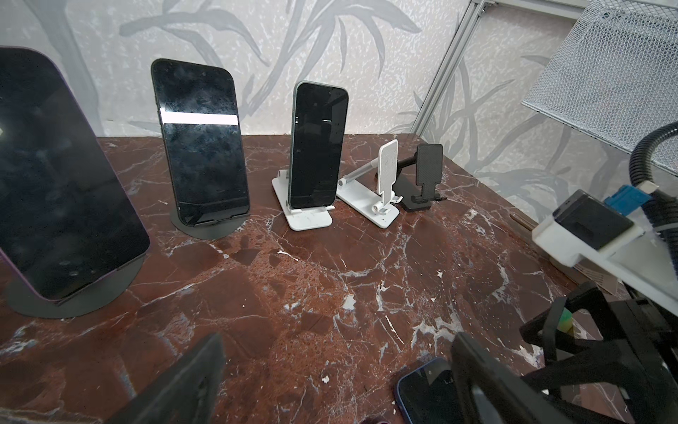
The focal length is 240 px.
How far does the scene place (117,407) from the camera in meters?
0.163

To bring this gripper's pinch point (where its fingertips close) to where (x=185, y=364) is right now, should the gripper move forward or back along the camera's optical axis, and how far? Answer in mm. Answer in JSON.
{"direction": "back", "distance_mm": 19}

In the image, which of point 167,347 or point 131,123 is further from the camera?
point 131,123

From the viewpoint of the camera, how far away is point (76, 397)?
0.162 metres

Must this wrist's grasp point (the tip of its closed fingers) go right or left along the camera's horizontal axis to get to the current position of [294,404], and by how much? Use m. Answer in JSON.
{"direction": "left", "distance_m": 0.035}

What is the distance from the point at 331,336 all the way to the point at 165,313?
0.154 m

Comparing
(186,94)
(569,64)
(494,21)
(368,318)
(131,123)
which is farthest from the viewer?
(494,21)

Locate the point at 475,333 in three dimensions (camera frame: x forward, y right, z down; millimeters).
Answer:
(294, 171, 142)

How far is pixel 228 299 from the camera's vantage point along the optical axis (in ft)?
0.777

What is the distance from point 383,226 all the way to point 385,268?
0.075 m

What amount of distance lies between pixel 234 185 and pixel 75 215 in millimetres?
124

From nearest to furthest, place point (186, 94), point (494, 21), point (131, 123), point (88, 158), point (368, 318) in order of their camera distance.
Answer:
point (88, 158), point (186, 94), point (368, 318), point (131, 123), point (494, 21)

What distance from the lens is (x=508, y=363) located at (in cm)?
27.7

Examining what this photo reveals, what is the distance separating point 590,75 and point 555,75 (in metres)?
0.052

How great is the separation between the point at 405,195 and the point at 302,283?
0.929ft

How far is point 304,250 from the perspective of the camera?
309mm

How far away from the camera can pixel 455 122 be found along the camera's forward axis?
746 mm

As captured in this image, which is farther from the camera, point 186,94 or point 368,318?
point 368,318

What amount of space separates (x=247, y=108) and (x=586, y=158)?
760 mm

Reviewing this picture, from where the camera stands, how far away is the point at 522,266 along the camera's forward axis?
428 millimetres

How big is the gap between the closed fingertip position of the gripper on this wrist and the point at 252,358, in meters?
0.151

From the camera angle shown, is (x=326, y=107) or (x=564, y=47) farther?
(x=564, y=47)

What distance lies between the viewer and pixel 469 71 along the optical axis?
2.266ft

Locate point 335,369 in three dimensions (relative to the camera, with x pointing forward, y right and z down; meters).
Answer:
(0.220, -0.002, 0.138)

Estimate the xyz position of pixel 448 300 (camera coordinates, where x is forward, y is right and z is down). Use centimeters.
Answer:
(32.1, 15.0, 11.3)

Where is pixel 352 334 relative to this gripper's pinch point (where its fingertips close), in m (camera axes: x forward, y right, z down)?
(0.153, 0.016, 0.071)

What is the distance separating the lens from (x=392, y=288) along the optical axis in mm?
306
